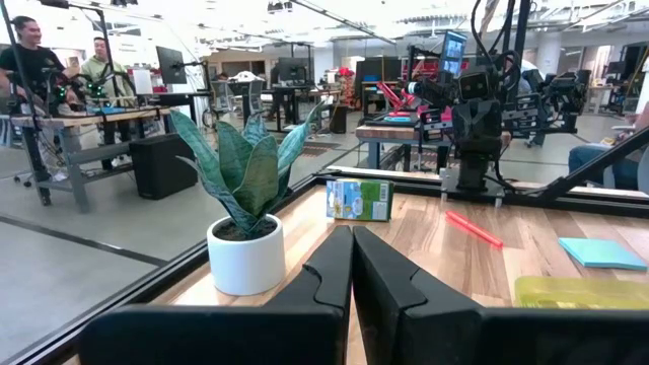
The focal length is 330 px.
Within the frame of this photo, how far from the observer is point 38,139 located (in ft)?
10.845

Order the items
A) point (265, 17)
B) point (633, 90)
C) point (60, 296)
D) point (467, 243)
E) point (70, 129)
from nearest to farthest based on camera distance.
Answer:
1. point (467, 243)
2. point (60, 296)
3. point (70, 129)
4. point (633, 90)
5. point (265, 17)

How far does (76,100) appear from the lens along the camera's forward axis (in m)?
3.256

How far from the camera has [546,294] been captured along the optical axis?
15.45 inches

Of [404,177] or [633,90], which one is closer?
[404,177]

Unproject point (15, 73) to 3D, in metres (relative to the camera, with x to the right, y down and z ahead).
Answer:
(-3.007, -1.081, 3.147)

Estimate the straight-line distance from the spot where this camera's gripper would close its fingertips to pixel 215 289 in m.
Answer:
0.362

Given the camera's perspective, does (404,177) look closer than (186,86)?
Yes

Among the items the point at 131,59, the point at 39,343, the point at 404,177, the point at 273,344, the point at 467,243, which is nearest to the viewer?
the point at 273,344

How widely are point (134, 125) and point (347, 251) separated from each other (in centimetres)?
445.3

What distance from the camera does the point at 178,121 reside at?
394 millimetres

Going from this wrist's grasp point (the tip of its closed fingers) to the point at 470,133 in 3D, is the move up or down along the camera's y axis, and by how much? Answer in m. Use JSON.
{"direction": "up", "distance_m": 0.113}

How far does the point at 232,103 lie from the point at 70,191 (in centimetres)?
260.5

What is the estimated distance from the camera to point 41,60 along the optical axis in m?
3.151

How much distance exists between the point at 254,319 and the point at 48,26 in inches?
209.75

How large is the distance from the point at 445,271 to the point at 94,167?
13.881 feet

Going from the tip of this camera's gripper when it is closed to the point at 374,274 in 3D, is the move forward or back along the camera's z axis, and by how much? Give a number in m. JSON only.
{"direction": "back", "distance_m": 0.034}

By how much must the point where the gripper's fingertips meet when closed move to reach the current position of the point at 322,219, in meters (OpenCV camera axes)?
(-0.018, 0.046, 0.521)

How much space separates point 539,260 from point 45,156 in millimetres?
4307

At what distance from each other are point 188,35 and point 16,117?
8.644 ft

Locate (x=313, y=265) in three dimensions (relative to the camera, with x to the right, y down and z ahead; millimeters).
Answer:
(-3, 18, 76)

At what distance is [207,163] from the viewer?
0.376 metres

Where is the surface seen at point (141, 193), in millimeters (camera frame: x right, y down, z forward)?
(-1948, 82, 3430)

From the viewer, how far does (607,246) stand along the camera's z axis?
494mm

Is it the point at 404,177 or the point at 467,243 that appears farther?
the point at 404,177

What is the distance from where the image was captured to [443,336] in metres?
0.045

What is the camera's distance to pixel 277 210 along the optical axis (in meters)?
0.676
